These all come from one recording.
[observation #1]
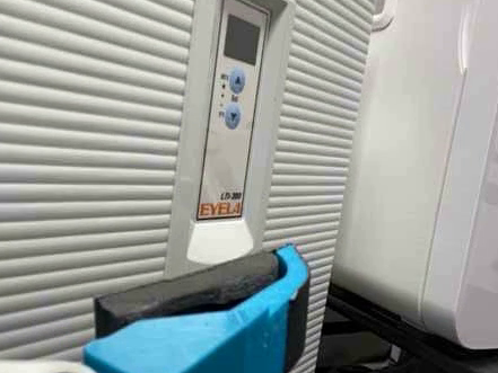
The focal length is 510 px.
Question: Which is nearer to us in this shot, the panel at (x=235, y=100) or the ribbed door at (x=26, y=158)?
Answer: the ribbed door

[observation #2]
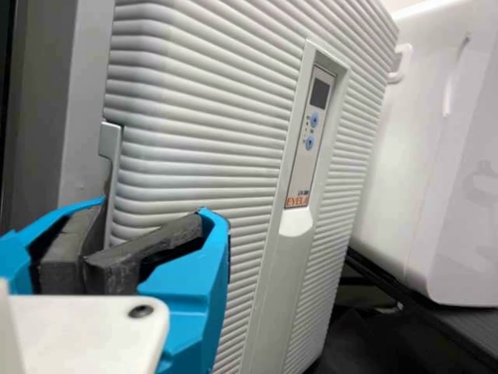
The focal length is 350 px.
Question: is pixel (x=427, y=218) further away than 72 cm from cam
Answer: no

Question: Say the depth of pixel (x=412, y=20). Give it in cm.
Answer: 50.0 cm

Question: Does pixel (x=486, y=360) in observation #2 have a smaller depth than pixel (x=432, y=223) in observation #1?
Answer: yes

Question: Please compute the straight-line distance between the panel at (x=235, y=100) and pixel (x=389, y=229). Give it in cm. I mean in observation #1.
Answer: 24.9 cm

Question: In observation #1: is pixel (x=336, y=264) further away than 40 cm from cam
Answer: yes

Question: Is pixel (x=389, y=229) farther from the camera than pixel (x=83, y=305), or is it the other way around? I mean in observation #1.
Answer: pixel (x=389, y=229)

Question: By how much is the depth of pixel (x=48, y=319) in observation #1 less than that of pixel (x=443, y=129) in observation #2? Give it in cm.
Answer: 21.7 cm

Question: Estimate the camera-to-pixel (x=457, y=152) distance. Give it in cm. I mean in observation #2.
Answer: 40.7 cm

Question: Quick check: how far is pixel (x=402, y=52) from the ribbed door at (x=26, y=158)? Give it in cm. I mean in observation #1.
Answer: 39.1 cm

